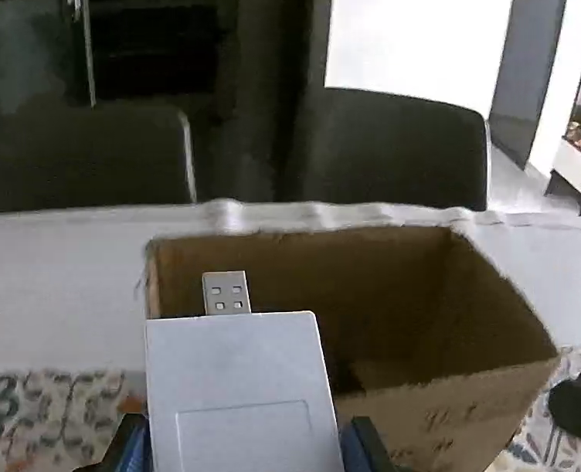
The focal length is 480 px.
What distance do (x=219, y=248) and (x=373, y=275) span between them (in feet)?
0.402

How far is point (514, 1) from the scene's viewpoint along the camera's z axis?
3.168 metres

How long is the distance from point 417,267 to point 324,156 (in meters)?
0.496

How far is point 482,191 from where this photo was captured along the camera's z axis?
866 mm

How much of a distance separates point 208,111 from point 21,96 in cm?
67.3

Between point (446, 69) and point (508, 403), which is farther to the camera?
point (446, 69)

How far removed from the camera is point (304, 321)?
0.128 metres

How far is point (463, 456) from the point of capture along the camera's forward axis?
27.6 centimetres

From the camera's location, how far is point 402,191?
0.858 metres

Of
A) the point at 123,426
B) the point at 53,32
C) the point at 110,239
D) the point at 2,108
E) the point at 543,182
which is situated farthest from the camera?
the point at 543,182

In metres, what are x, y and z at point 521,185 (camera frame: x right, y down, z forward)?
(1.474, -0.366, 2.786)

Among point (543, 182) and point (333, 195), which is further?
point (543, 182)

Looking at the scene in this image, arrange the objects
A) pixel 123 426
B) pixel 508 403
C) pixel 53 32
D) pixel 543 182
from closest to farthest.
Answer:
1. pixel 123 426
2. pixel 508 403
3. pixel 53 32
4. pixel 543 182

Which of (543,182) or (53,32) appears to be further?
(543,182)

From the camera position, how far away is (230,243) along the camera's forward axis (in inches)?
12.57

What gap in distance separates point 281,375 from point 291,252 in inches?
8.55

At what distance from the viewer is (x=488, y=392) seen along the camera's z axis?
234mm

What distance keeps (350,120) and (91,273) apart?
52.5 cm

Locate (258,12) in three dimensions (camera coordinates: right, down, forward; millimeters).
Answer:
(-92, -761, 1484)

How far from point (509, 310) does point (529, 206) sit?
258.4 centimetres

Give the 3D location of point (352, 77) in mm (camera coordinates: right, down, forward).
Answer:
(198, -498, 1424)

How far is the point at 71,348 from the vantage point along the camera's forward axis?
410mm

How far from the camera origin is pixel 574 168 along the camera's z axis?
2386mm
